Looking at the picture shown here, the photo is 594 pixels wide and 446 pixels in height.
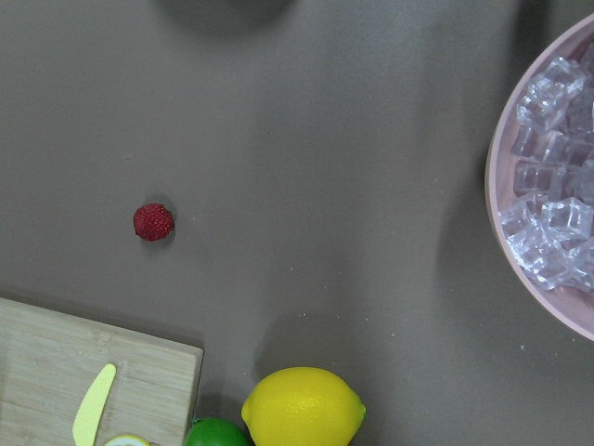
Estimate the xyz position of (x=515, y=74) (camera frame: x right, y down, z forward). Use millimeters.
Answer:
(164, -111, 324)

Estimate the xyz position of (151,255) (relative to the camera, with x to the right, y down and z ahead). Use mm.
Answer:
(-128, 30, 376)

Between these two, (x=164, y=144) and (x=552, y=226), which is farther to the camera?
(x=164, y=144)

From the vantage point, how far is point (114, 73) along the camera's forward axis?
374 mm

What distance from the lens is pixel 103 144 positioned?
0.379 m

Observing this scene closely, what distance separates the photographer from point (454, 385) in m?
0.341

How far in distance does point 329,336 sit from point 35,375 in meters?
0.259

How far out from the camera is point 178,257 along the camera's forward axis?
372mm

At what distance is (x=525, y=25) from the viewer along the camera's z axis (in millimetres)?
321

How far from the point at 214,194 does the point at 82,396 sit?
0.208 meters

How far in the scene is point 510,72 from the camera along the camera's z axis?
1.064 ft

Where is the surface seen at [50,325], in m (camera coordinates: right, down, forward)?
(-0.216, 0.091, 0.374)

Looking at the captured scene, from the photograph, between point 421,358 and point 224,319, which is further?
point 224,319

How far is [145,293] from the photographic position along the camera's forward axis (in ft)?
1.241

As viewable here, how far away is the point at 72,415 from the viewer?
369mm

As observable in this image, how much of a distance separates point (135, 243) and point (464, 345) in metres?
0.288

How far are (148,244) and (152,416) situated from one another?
145mm

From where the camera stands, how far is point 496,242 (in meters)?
0.332

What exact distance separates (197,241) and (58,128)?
164 mm

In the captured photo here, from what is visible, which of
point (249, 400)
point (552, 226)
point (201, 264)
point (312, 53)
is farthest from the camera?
point (201, 264)

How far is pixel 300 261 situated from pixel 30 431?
0.281 meters

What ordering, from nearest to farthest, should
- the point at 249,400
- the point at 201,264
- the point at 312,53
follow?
the point at 249,400, the point at 312,53, the point at 201,264
